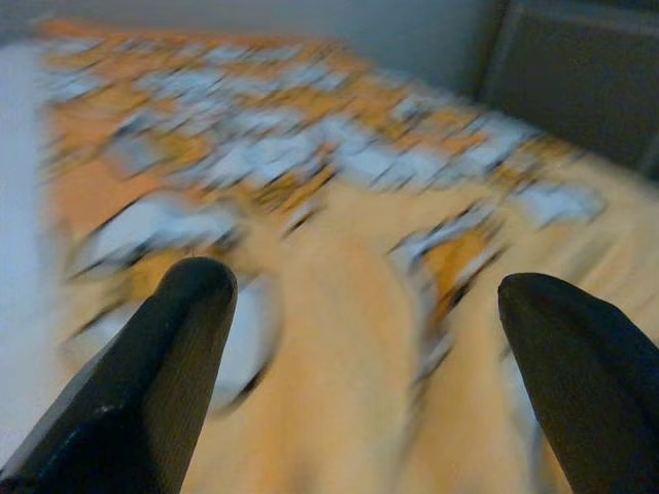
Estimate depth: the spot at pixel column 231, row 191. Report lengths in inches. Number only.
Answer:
18.3
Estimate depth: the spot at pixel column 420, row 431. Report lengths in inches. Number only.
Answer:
9.9
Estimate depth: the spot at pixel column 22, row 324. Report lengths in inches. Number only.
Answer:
11.6
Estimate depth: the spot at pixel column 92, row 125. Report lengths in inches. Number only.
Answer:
23.1
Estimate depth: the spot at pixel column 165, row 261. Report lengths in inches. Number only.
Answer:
13.8
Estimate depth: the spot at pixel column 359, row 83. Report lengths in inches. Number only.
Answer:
37.5
